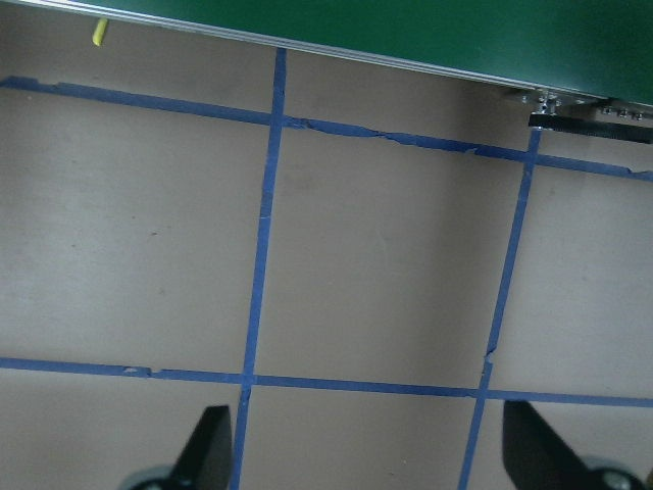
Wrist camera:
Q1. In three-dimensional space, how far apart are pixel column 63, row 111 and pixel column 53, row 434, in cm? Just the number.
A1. 29.3

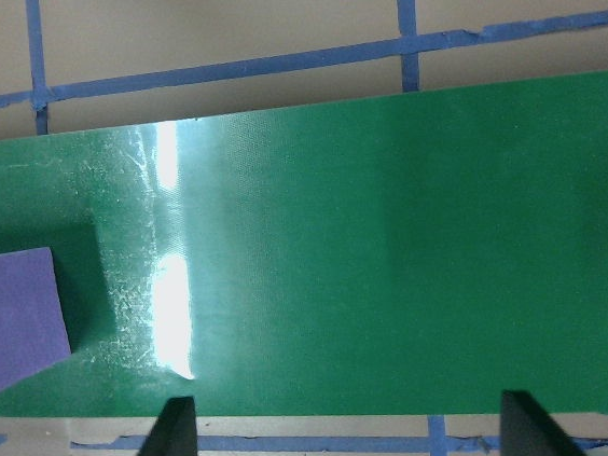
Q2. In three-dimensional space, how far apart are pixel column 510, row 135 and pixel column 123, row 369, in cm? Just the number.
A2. 22.3

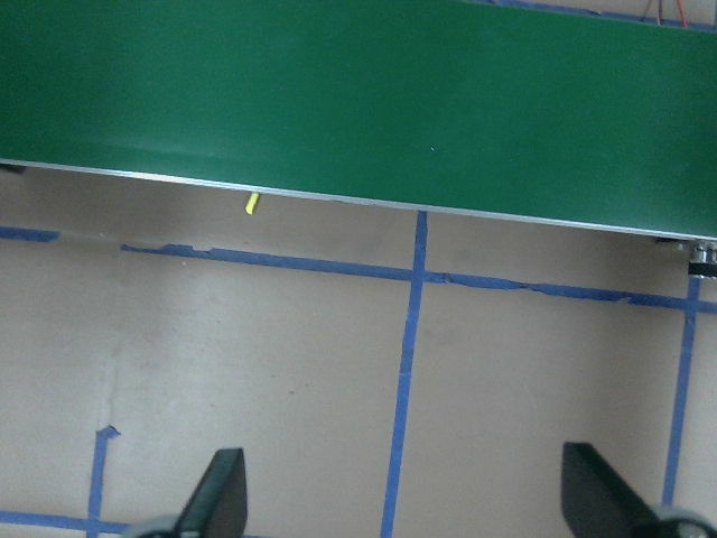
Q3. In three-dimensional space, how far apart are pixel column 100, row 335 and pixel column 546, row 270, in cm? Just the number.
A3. 37.8

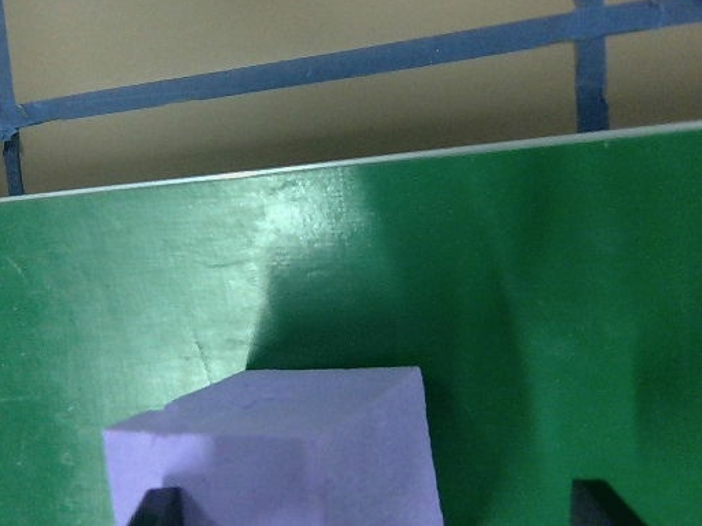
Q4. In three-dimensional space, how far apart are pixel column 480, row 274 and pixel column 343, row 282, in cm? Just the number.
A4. 3.8

